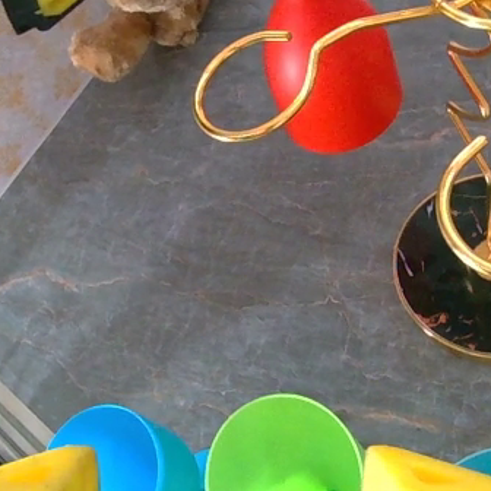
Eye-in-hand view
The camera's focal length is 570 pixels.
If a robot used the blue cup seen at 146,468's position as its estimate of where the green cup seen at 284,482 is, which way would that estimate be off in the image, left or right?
left
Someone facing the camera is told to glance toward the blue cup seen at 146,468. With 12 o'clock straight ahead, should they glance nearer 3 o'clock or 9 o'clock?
3 o'clock
